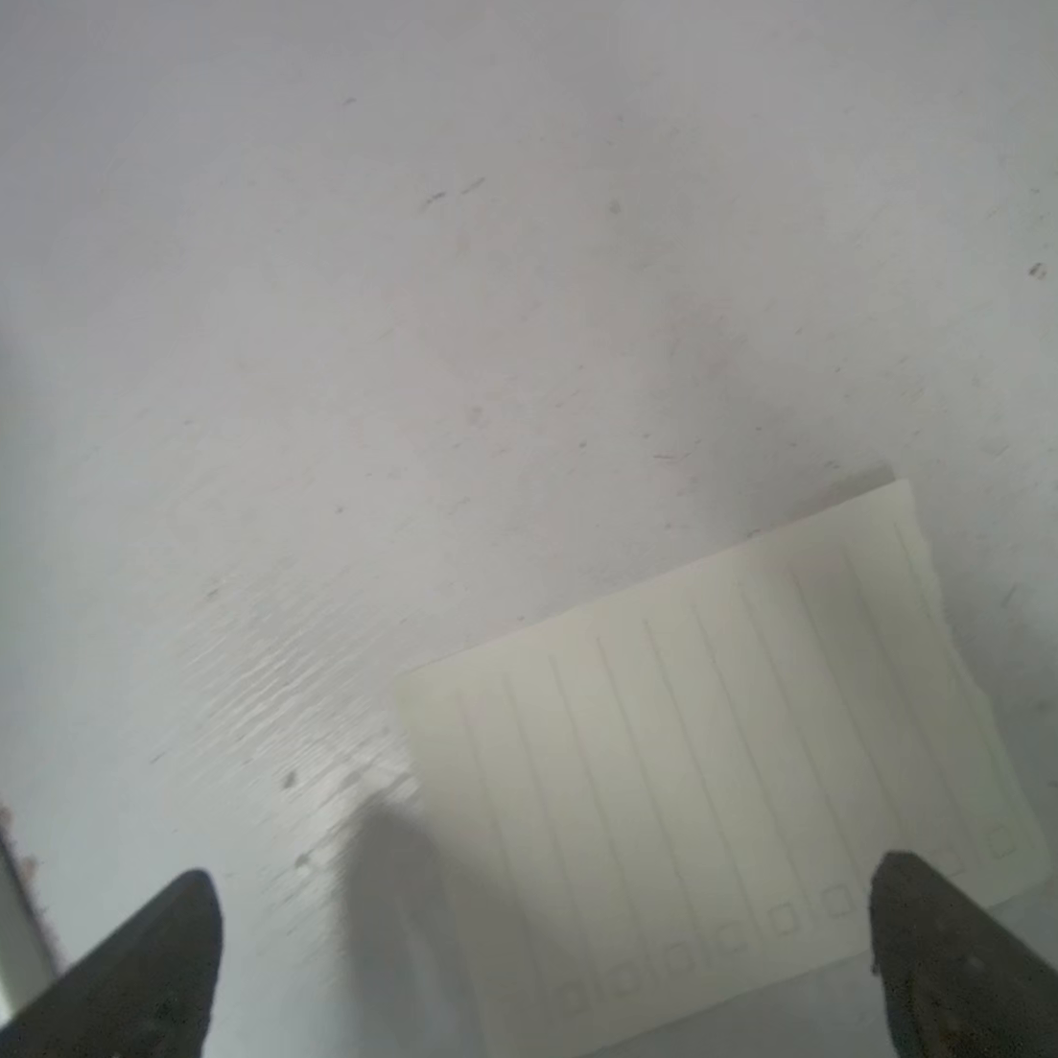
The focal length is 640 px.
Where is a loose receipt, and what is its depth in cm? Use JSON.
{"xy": [712, 745], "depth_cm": 12.4}
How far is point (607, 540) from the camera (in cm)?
13.6
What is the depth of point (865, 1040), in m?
0.11
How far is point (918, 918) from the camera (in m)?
0.08
